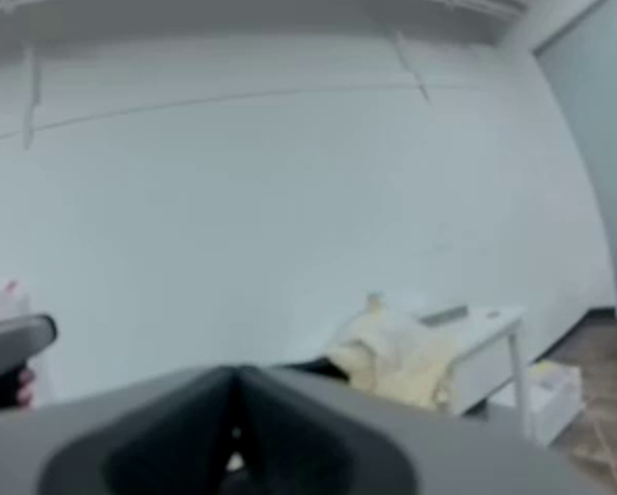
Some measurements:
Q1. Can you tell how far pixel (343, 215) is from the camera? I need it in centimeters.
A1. 169.6 centimeters.

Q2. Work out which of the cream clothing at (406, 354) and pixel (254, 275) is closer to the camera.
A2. The cream clothing at (406, 354).

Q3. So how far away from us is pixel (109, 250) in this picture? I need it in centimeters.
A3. 123.8 centimeters.

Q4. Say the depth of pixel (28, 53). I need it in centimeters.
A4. 110.2 centimeters.

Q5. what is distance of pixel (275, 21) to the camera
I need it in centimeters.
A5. 178.4 centimeters.

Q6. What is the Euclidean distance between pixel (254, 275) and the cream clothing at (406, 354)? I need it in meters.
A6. 1.060 meters.

